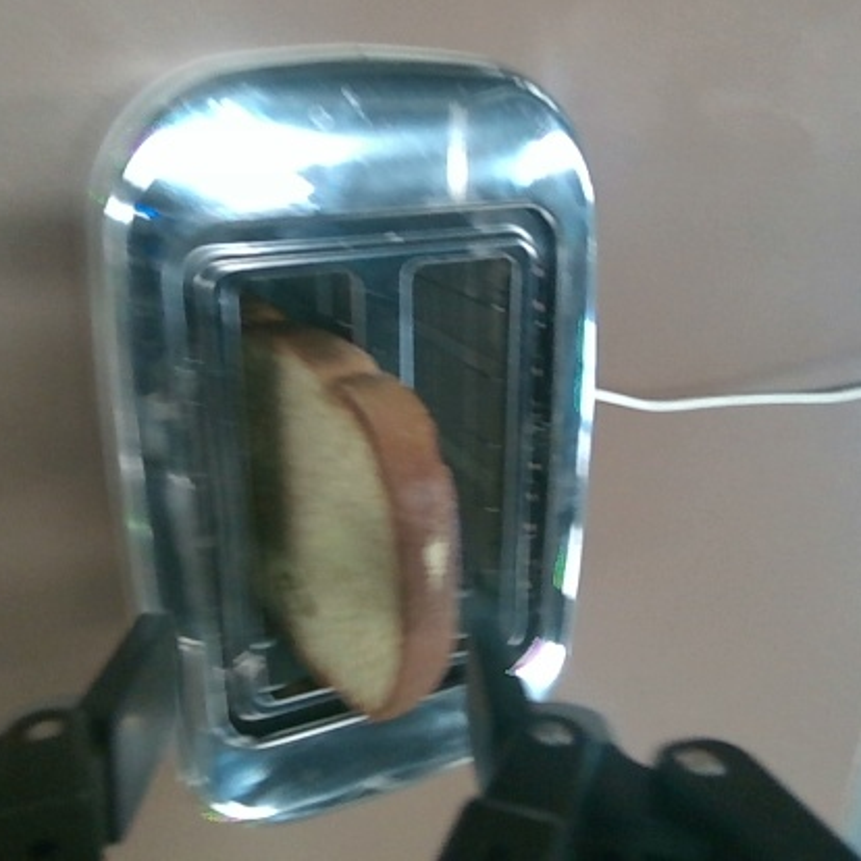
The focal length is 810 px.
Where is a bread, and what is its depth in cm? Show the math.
Pixel: (342, 516)
Endpoints: (344, 339), (369, 717)
Apparent size = sqrt((369 - 344)^2 + (717 - 339)^2) = 379 px
Physical size ≈ 10.9 cm
Distance from the camera = focal length * physical size / apparent size = 810 * 10.9 / 379 = 23.3 cm
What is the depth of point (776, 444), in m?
0.59
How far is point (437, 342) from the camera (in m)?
0.31
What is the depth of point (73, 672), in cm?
42.8
